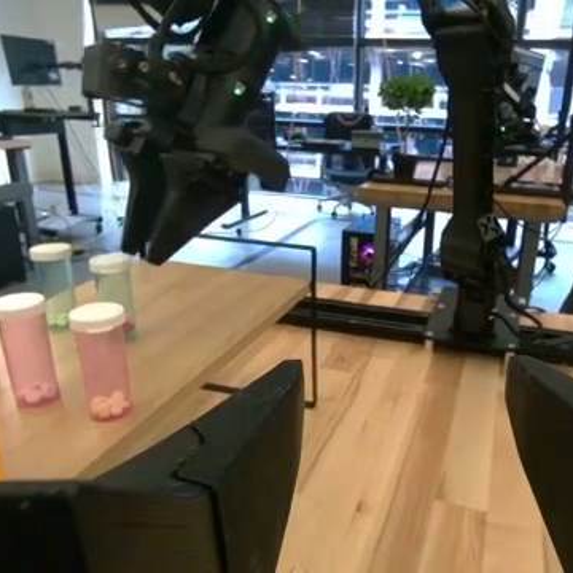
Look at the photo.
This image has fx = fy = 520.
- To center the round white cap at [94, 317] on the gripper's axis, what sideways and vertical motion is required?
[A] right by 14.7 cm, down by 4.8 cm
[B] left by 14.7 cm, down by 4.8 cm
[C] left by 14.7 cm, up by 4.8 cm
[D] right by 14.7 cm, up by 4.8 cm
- B
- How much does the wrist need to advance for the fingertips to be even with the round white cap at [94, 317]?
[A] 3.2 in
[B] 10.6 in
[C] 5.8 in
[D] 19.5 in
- C
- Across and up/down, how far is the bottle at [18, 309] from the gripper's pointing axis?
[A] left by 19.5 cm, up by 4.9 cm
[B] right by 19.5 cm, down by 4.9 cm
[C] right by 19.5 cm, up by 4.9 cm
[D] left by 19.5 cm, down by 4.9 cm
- D
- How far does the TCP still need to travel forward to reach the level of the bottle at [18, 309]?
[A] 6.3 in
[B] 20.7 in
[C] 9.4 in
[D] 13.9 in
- A
